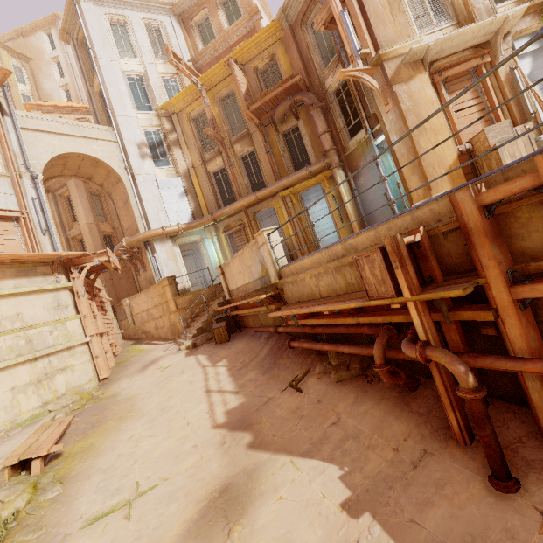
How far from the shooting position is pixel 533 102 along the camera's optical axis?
7.84 metres

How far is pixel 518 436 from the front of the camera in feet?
9.99

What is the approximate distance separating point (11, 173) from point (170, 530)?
14.9m

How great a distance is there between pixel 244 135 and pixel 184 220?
21.0 feet

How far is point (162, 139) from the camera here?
1857cm

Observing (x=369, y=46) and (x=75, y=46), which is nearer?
(x=369, y=46)

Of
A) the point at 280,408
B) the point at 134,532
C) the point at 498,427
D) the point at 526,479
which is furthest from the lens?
the point at 280,408

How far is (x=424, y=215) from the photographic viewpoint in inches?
148

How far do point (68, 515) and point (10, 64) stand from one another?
161 ft

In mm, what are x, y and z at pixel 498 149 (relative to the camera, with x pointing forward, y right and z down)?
(6671, 5397, -2880)

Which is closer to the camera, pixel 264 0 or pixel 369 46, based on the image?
pixel 369 46

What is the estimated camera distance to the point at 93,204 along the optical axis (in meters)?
24.5

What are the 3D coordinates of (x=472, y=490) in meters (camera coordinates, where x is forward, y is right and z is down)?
(2.85, 2.05, 2.24)

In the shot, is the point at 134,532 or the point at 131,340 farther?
the point at 131,340

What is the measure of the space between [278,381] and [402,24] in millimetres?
10396

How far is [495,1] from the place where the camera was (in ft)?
27.4

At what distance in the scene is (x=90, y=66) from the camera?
753 inches

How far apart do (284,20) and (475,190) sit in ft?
57.2

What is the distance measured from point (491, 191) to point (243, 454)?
5023 millimetres

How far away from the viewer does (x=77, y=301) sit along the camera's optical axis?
34.8ft

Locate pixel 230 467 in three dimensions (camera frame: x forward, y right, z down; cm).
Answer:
(447, -66, 314)

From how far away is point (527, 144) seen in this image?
6657 mm

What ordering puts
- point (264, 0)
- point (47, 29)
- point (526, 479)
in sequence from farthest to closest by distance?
1. point (47, 29)
2. point (264, 0)
3. point (526, 479)
